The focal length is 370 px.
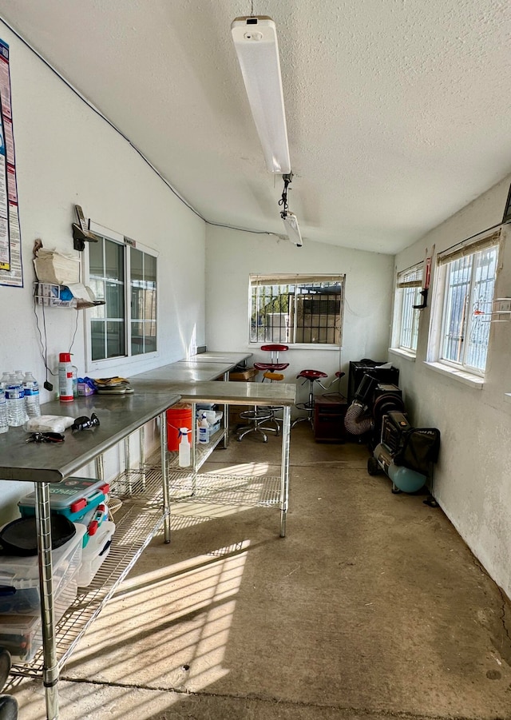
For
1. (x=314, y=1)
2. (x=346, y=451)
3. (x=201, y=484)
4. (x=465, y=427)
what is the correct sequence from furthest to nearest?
(x=346, y=451) > (x=201, y=484) > (x=465, y=427) > (x=314, y=1)

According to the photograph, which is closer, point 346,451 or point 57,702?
point 57,702

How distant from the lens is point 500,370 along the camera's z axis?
2.19 m

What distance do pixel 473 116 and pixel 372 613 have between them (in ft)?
8.15

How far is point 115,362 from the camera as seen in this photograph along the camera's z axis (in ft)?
9.78

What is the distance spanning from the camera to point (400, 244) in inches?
176

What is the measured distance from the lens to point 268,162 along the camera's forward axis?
7.41 feet

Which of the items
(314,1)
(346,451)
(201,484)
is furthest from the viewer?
(346,451)

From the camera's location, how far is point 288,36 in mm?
1479

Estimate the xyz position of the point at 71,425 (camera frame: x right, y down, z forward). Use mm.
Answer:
(-819, 291, 1628)

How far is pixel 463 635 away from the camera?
180 centimetres

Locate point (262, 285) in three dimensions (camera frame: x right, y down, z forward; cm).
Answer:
(10, -114, 561)

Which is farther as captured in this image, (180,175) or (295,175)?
(180,175)

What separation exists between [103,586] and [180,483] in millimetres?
1582

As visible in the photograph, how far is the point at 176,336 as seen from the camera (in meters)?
4.48

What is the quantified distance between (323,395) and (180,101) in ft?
11.8

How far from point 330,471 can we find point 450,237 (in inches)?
95.3

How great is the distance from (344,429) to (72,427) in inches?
141

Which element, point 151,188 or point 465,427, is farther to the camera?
point 151,188

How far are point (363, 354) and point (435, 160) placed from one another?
3486mm

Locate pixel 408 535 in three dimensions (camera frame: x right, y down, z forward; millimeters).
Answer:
(1098, 1262, 2629)

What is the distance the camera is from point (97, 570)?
6.01 feet

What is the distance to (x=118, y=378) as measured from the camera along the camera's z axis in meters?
2.61
